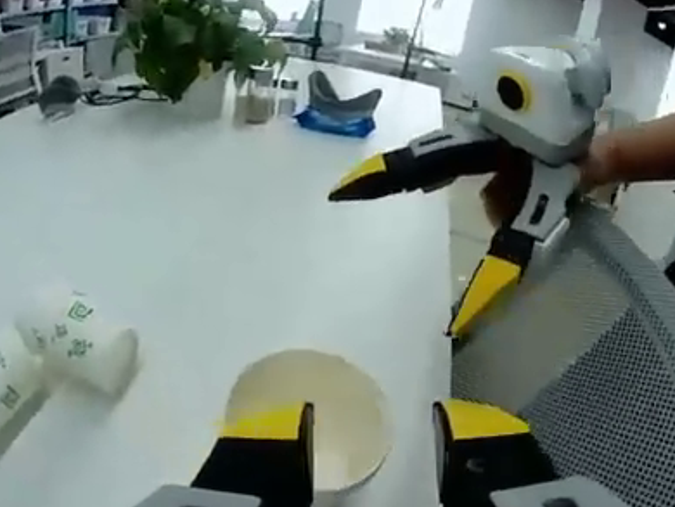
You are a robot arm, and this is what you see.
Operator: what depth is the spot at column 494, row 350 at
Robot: 12.7 in
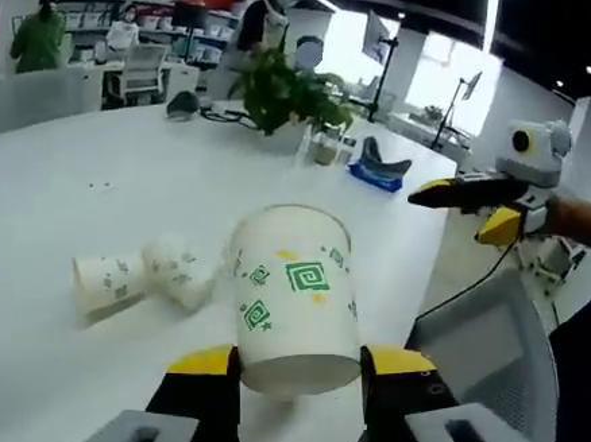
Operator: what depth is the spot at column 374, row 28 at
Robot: 68.7 in
